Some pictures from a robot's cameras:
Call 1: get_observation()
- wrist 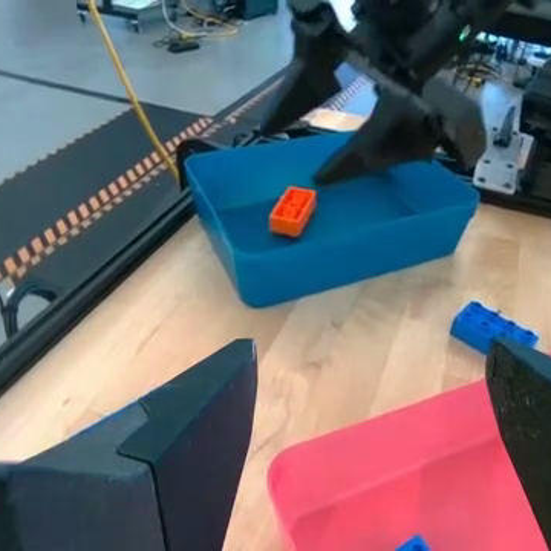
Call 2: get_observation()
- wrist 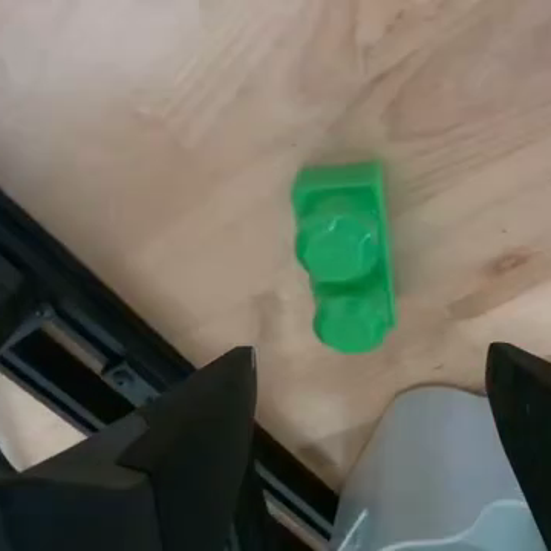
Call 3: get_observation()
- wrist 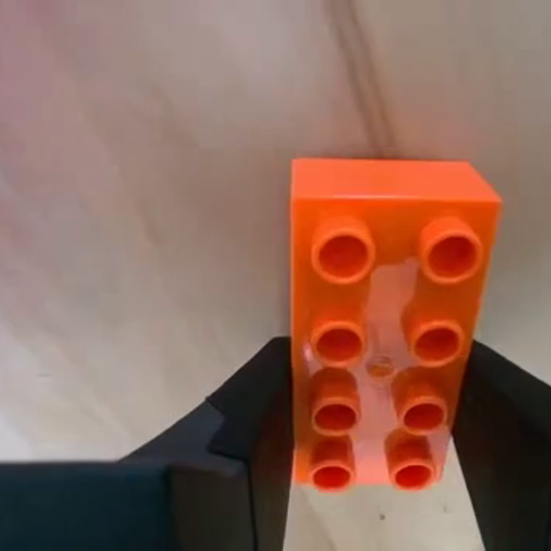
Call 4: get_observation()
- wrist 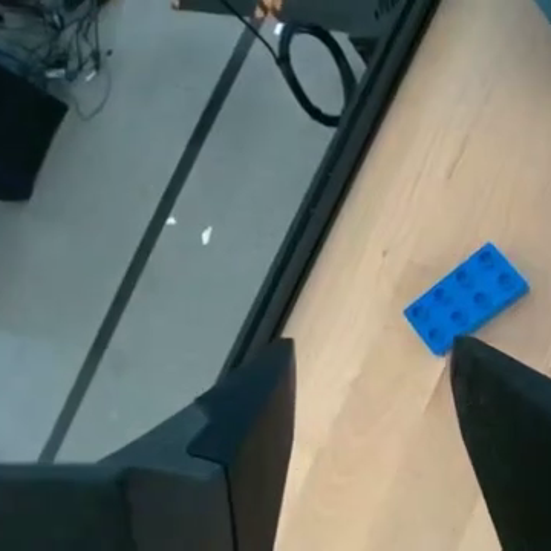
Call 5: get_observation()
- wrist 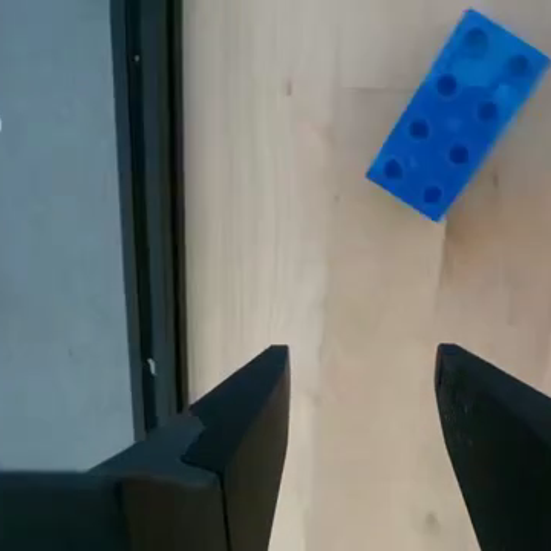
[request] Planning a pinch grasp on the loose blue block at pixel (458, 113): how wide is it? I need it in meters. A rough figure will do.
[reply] About 0.03 meters.
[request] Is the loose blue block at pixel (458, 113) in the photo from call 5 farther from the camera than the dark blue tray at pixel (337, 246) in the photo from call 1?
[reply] Nope.
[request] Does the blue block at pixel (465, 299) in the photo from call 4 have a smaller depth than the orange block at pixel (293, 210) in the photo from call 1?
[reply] Yep.
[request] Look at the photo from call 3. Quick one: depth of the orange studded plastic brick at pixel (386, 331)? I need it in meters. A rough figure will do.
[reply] About 0.09 meters.
